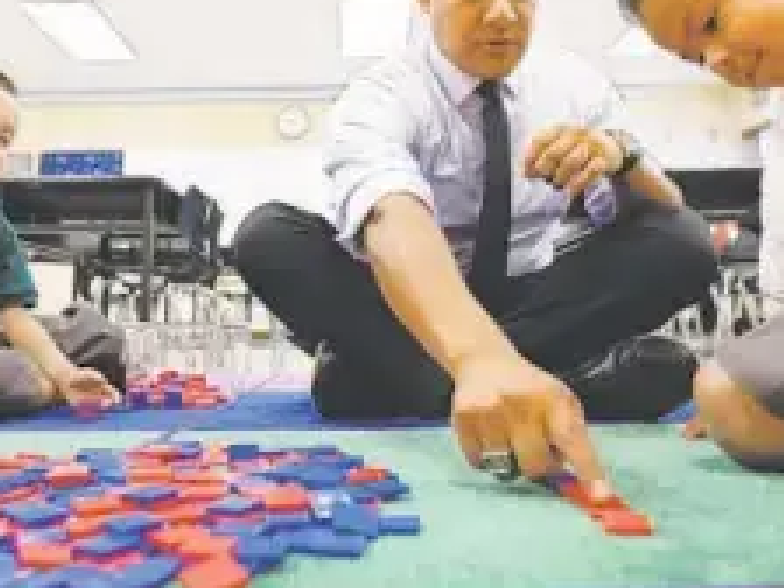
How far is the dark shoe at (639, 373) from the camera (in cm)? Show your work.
Opposite edges: (565, 378), (692, 378)
Real span across the view ≈ 22.2 cm
Span in the image = 692 - 565 = 127 px
Focal length ≈ 960 px
Distance = focal length · real span / span in the image = 960 · 22.2 / 127 = 167.8 cm
